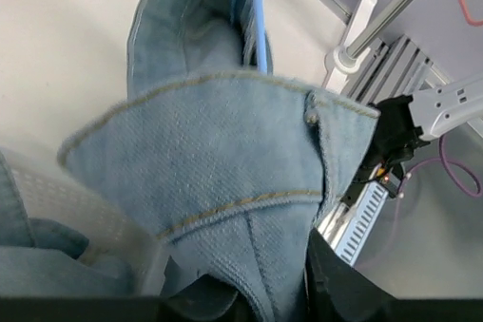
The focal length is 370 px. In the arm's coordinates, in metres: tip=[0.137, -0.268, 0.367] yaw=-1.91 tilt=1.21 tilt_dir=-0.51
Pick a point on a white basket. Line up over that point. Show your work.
White basket: pixel (52, 195)
Spot straight below the gripper: (286, 231)
Error right in the image: about -0.128 m
Error up in the image: about 0.076 m
Image right, in the arm's axes = (cos(yaw), sin(yaw)) = (cos(-1.91), sin(-1.91)) = (-0.333, -0.943)
Image up, in the arm's axes = (-sin(yaw), cos(yaw)) = (0.943, -0.333)
Move = error right * image right + error up * image up = -0.128 * (-0.333, -0.943) + 0.076 * (0.943, -0.333) = (0.114, 0.095) m
Target = tip + move = (0.137, -0.268) + (0.114, 0.095) = (0.251, -0.173) m
Distance to move = sqrt(0.114^2 + 0.095^2) = 0.148 m
Lined up before moving (within 0.02 m)? 0.148 >= 0.02, so no
